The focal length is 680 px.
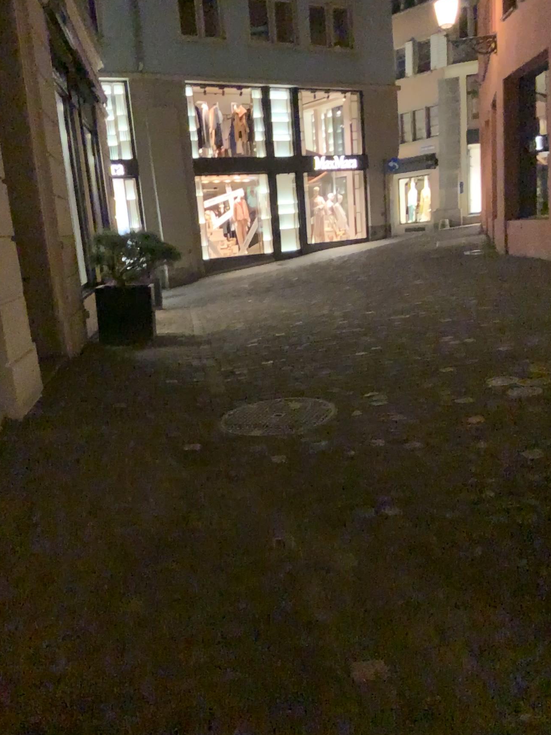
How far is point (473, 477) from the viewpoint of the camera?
280cm

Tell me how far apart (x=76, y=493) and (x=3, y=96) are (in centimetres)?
268

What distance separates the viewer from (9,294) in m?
4.15

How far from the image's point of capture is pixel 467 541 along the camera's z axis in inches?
91.1

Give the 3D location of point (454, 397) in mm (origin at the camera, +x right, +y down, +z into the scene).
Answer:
(998, 166, 3781)

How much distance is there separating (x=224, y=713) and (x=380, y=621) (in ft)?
1.76

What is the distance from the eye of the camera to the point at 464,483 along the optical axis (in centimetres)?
275

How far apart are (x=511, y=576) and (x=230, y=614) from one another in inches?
34.4

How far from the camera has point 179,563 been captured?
2.39 metres

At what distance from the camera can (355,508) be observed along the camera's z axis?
2.67m

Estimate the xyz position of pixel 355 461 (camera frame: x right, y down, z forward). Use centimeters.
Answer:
(37, 43, 314)

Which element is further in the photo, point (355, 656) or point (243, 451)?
point (243, 451)

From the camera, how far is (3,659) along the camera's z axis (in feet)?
6.24

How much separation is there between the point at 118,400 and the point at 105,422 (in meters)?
0.44

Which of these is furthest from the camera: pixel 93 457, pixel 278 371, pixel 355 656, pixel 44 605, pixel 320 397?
pixel 278 371

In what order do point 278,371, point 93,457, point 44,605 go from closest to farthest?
point 44,605 → point 93,457 → point 278,371

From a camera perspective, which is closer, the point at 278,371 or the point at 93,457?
the point at 93,457

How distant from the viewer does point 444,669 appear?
176cm

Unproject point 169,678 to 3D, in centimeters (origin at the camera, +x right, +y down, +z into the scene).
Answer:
(-28, 83, 182)

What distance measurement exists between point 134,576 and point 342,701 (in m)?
0.90

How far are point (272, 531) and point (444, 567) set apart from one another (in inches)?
26.8

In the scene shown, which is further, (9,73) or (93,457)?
(9,73)

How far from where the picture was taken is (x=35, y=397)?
438 cm
